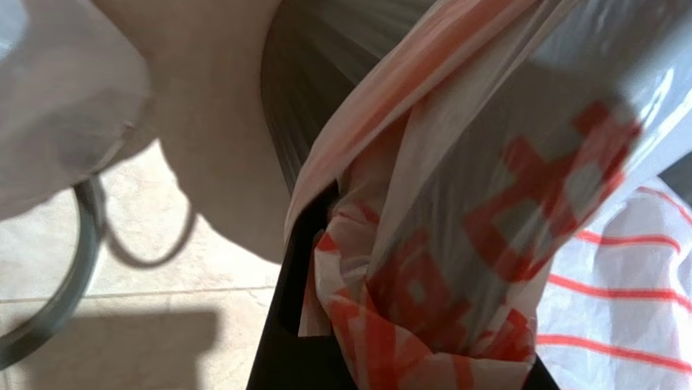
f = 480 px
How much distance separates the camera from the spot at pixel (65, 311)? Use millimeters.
345

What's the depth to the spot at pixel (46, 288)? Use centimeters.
33.6

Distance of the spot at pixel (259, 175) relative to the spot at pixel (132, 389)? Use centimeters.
21.3

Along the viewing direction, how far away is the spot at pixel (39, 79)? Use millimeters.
217

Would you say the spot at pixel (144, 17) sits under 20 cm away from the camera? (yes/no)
no

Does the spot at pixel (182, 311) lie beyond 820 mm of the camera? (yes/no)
no

